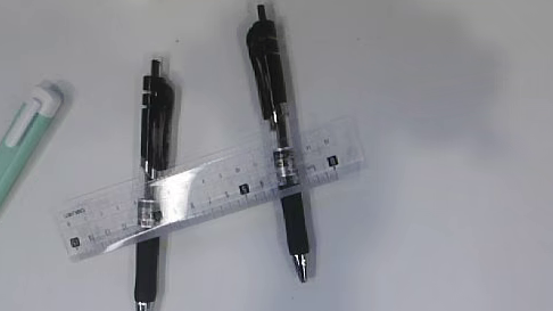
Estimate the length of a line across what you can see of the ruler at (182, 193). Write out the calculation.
True size ≈ 17.3 cm
Edges: (61, 232), (359, 138)
Apparent size = √((359 − 61)² + (232 − 138)²) = 312 px
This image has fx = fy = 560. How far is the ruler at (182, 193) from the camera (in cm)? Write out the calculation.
Distance = focal length × true size / apparent size = 560 × 17.3 / 312 = 31.1 cm
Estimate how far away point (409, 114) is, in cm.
29.6
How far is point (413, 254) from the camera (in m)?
0.303
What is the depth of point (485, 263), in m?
0.299
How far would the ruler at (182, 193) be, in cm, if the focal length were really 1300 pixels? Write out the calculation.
Distance = focal length × true size / apparent size = 1300 × 17.3 / 312 = 72.1 cm
